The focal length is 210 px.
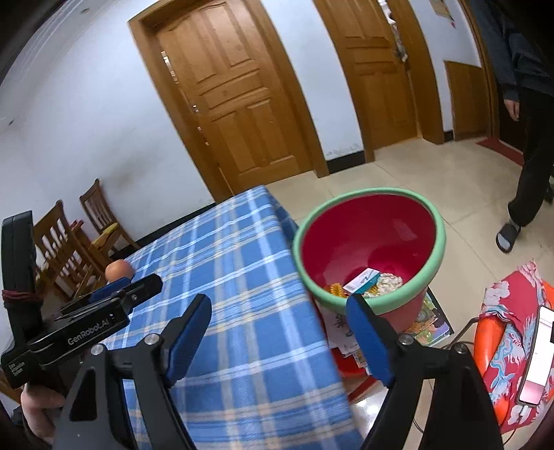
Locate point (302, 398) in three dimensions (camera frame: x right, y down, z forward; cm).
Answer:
(2.2, 14.4, 15.4)

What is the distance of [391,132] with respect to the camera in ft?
5.589

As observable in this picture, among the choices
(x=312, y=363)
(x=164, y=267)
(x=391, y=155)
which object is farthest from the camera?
(x=391, y=155)

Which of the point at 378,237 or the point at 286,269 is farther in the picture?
the point at 378,237

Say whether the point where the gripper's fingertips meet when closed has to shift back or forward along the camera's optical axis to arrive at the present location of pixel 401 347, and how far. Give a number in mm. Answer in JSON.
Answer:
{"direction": "back", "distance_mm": 64}

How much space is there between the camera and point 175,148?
142.9 centimetres

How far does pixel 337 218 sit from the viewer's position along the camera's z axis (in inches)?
16.19

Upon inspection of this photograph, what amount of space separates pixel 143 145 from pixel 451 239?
2.186 m

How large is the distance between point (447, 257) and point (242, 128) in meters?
1.728

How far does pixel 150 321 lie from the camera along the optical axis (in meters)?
0.300

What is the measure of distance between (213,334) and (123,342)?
0.702ft

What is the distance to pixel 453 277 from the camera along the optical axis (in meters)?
0.665

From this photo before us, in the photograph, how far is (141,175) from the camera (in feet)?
4.957

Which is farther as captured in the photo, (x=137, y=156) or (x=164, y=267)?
(x=137, y=156)

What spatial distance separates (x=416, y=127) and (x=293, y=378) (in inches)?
99.15

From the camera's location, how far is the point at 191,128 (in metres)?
1.425

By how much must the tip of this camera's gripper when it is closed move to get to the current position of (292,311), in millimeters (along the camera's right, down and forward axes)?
(16, 43, 103)

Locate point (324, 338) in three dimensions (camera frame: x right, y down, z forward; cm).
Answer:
(4.7, 9.9, 19.7)

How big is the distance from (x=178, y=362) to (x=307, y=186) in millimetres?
1682

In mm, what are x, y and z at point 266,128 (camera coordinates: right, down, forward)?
(-98, -955, 1626)

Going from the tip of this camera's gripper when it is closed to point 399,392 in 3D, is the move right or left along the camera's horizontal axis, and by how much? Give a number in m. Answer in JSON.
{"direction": "right", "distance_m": 0.039}

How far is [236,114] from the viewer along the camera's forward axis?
153.5cm

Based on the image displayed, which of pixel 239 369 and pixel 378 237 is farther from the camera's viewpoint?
pixel 378 237

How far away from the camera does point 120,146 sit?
51.76 inches

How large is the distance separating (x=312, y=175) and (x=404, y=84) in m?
1.459

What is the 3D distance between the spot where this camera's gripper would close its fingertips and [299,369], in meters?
0.102

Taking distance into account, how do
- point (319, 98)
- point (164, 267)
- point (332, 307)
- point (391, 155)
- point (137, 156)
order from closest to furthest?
point (332, 307), point (164, 267), point (319, 98), point (137, 156), point (391, 155)
